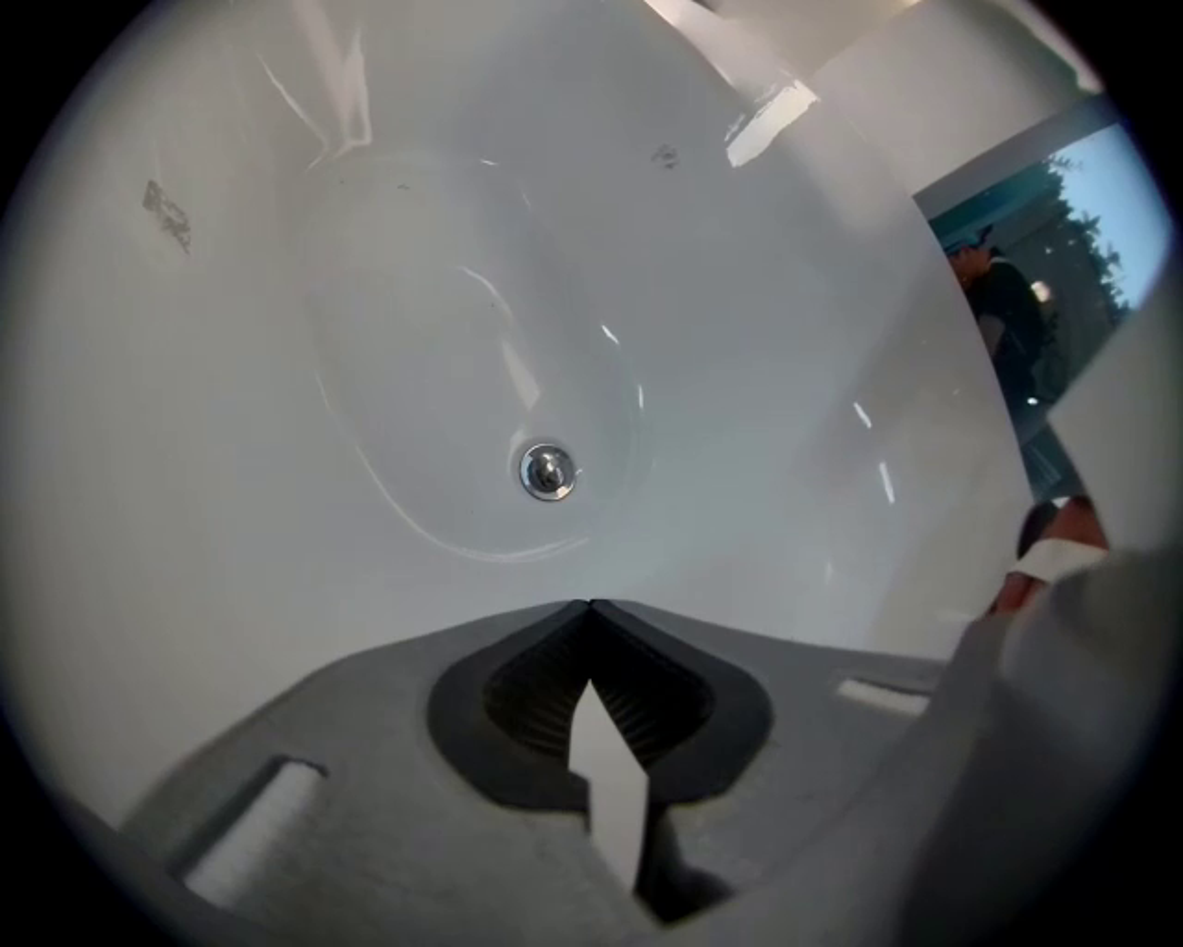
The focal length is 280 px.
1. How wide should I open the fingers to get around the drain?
Approx. 0.065 m.
